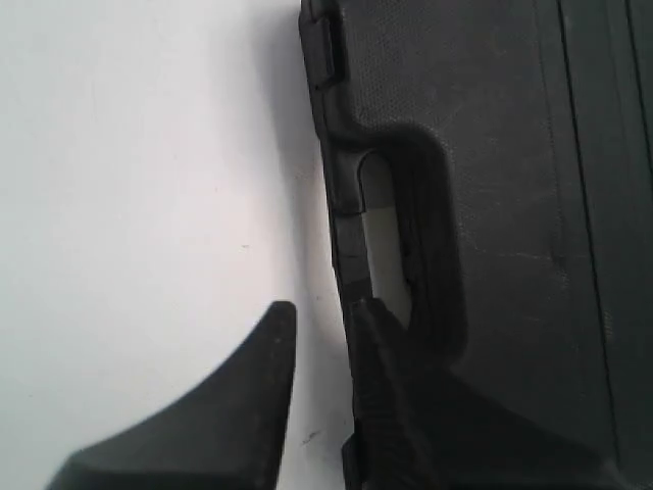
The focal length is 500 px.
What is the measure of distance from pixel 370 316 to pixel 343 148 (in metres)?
0.13

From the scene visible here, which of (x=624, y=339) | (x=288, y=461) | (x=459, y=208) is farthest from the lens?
(x=288, y=461)

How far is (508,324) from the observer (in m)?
0.23

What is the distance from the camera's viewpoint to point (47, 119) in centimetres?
24.1

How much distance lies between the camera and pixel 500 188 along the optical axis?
0.744ft

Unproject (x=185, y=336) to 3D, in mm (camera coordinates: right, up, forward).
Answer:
(-70, -58, 255)

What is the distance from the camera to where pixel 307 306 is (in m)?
0.27

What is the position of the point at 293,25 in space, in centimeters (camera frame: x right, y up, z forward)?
(-1.6, 10.3, 26.4)

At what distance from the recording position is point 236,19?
0.26m

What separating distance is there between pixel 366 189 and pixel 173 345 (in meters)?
0.13

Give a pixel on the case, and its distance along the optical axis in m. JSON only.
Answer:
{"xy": [510, 204], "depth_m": 0.228}

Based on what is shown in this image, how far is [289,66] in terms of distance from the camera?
26.4 centimetres

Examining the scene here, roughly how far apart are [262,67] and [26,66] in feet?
0.36

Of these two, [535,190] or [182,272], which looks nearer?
[535,190]

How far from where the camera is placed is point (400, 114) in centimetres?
21.7

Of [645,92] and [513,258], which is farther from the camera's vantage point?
[645,92]

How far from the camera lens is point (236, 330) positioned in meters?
0.26
